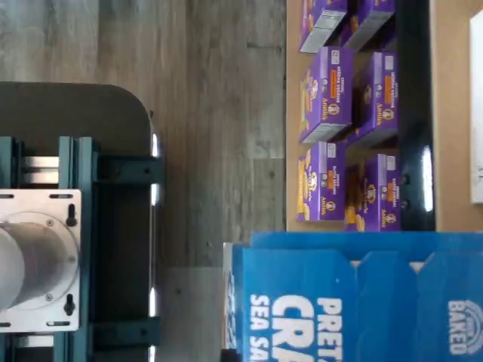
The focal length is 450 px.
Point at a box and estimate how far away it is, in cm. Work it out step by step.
Position in the image: (322, 176)
Endpoints: (320, 220), (323, 141)
Apparent size = sqrt((323 - 320)^2 + (220 - 141)^2) = 79 px
True size: about 13.8 cm
Depth = focal length * true size / apparent size = 450 * 13.8 / 79 = 78.6 cm
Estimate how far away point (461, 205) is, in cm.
33.0
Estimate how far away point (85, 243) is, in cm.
62.3
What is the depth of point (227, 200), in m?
1.039
